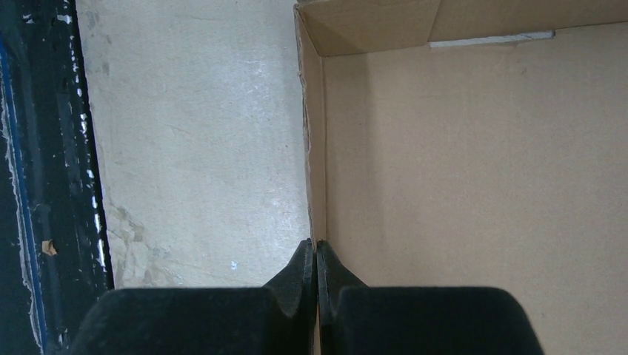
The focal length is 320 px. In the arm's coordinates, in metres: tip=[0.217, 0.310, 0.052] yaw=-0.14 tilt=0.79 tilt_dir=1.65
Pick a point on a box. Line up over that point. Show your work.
Box: pixel (467, 136)
Spot straight below the gripper: (327, 226)
Offset right in the image ~ 0.074 m
Offset up in the image ~ 0.049 m
Image right, in the arm's axes = (cos(yaw), sin(yaw)) = (cos(-0.14), sin(-0.14)) = (0.990, -0.140)
Image up, in the arm's axes = (-sin(yaw), cos(yaw)) = (0.140, 0.990)
Move = offset right * image right + offset up * image up = 0.074 * (0.990, -0.140) + 0.049 * (0.140, 0.990) = (0.080, 0.038) m
Goal = tip + move = (0.217, 0.310) + (0.080, 0.038) = (0.297, 0.348) m
Length of the move = sqrt(0.080**2 + 0.038**2) = 0.089 m
Already lined up (within 0.02 m)? 0.089 >= 0.02, so no
